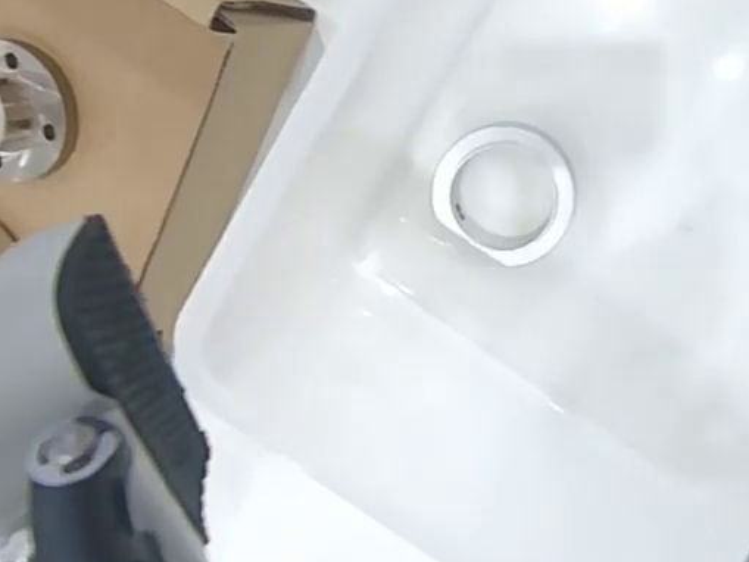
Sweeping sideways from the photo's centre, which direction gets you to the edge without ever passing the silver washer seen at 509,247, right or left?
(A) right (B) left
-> (B) left
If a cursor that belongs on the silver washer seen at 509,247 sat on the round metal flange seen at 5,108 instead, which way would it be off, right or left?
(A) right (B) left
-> (B) left
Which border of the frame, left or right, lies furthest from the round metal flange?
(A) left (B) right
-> (B) right
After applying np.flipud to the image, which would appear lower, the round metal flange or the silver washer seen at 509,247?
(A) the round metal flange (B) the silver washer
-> (A) the round metal flange
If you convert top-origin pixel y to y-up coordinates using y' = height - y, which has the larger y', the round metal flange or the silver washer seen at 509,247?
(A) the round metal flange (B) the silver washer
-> (A) the round metal flange
